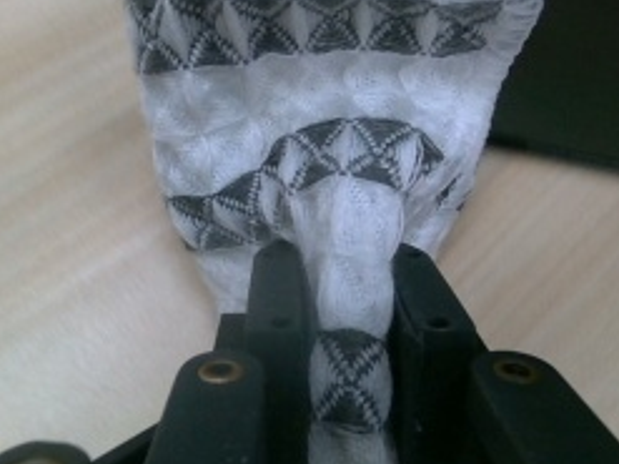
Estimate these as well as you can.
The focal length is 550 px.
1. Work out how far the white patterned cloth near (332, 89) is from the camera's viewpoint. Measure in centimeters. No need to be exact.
Roughly 9 centimeters from the viewpoint.
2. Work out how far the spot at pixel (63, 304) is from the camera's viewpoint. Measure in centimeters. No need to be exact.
Roughly 12 centimeters from the viewpoint.
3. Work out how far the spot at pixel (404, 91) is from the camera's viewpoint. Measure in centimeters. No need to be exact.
Roughly 9 centimeters from the viewpoint.
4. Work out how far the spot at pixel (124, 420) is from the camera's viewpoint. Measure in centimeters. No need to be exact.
Roughly 11 centimeters from the viewpoint.
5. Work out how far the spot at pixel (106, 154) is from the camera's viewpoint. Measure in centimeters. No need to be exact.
Roughly 13 centimeters from the viewpoint.
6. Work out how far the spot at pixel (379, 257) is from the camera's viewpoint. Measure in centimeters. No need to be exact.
Roughly 8 centimeters from the viewpoint.
